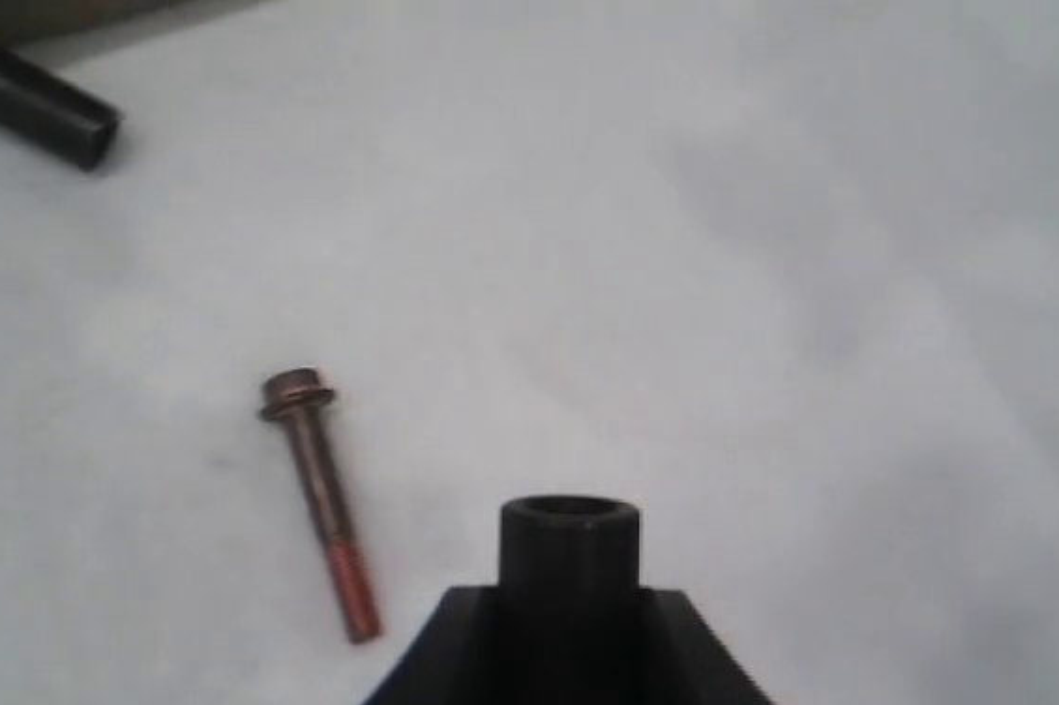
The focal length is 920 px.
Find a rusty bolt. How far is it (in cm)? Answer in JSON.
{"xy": [323, 499], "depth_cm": 22.7}
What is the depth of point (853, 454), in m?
0.311
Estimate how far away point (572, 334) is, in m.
0.281
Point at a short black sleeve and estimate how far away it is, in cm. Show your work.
Position in the image: (570, 659)
Endpoints: (495, 646), (641, 646)
Span in the image = 641 - 495 = 146 px
Real span ~ 1.7 cm
Distance from the camera = focal length * real span / span in the image = 920 * 1.7 / 146 = 10.7 cm
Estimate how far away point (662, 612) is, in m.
0.106
